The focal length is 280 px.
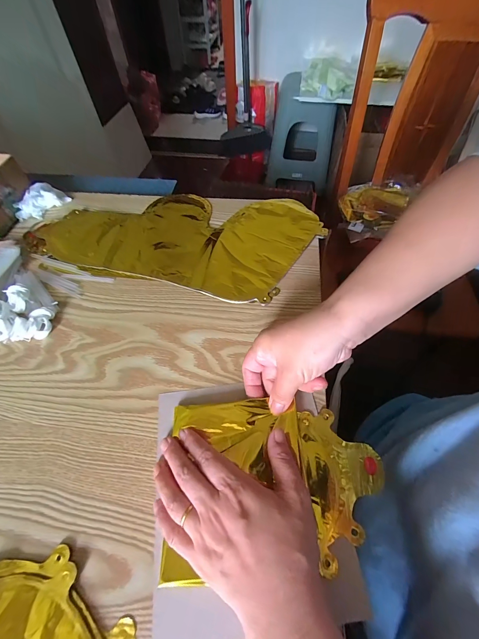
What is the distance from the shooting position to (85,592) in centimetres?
22.0

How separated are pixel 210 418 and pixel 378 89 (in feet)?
5.87

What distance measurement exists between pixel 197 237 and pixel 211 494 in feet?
1.12

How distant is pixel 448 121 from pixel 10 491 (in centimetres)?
121.2

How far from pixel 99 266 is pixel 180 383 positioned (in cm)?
22.8

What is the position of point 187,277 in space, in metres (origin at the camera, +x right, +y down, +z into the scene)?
(-0.074, -0.060, 0.393)

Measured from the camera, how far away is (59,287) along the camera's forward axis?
1.288 feet

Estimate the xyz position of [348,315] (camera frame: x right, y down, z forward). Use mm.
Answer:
(89, -3, 225)

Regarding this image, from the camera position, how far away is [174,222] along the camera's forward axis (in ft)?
1.45

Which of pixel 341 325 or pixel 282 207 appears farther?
pixel 282 207

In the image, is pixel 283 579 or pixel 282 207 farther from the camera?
pixel 282 207

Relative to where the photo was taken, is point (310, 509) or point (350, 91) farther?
point (350, 91)

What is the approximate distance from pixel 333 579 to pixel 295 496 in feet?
0.23

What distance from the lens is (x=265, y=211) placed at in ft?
1.50

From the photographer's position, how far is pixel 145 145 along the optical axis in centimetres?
210.5

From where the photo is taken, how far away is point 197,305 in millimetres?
366

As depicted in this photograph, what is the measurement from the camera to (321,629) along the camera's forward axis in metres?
0.16

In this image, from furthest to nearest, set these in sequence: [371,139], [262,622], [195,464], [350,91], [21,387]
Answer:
[371,139] → [350,91] → [21,387] → [195,464] → [262,622]

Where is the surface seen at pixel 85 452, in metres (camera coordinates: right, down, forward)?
(-0.154, 0.133, 0.275)

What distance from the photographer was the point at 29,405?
0.30m

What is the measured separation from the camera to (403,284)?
0.23 metres

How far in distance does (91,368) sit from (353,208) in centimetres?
82.1

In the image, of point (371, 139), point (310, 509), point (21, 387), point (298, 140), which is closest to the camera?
point (310, 509)
